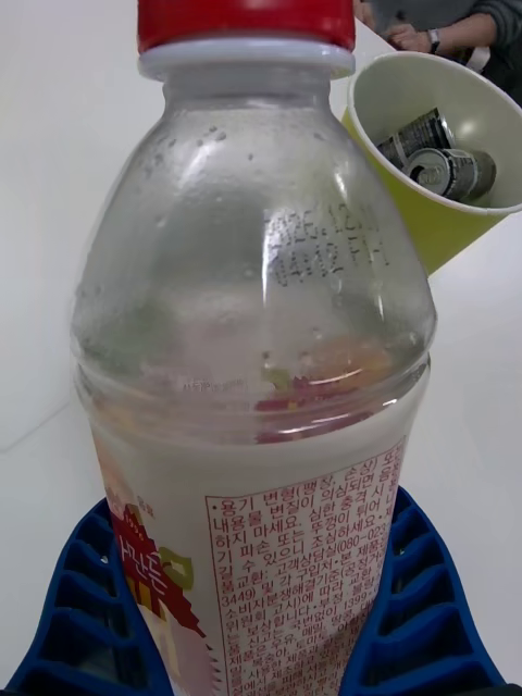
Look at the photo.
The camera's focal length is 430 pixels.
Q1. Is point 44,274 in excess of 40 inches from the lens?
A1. no

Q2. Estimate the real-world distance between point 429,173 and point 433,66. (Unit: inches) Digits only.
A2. 5.0

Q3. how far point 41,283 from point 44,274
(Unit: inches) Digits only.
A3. 0.5

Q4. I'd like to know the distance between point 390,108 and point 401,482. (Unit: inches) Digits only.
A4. 16.6

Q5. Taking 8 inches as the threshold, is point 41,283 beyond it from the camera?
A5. yes

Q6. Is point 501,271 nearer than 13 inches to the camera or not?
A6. no

